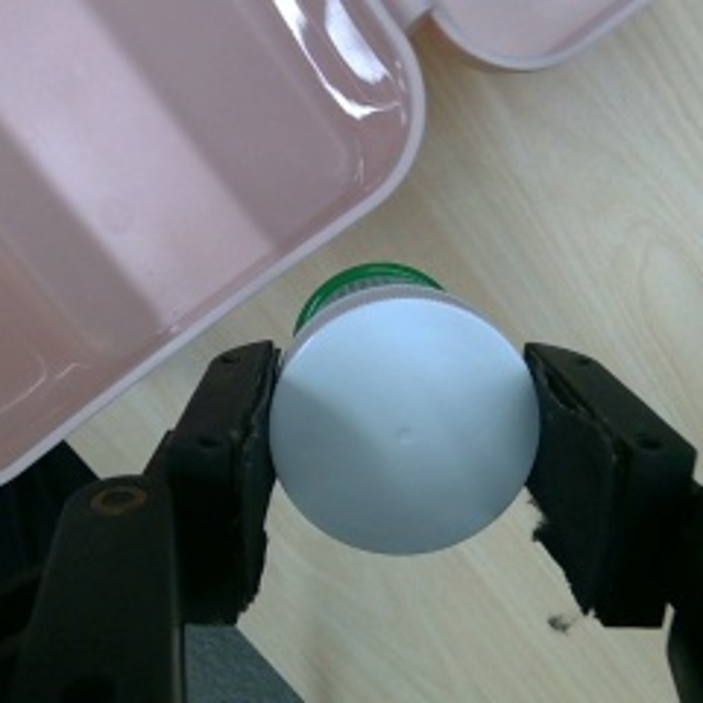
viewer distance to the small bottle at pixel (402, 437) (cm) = 9.1
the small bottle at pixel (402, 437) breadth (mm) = 38
